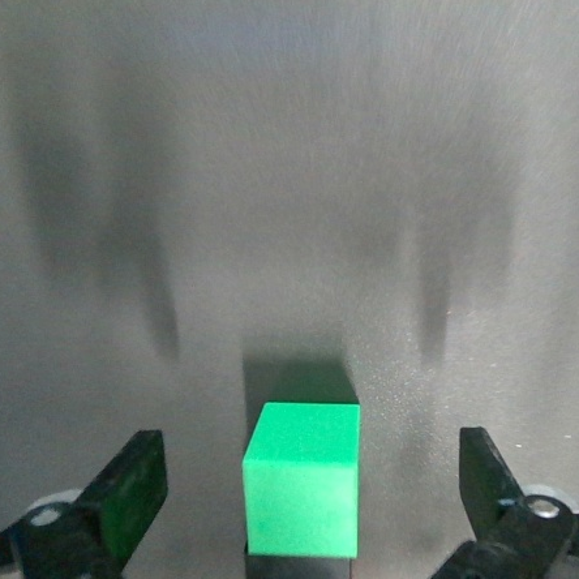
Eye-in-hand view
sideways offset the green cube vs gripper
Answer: left 0.002 meters
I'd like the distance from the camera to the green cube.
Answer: 0.149 meters
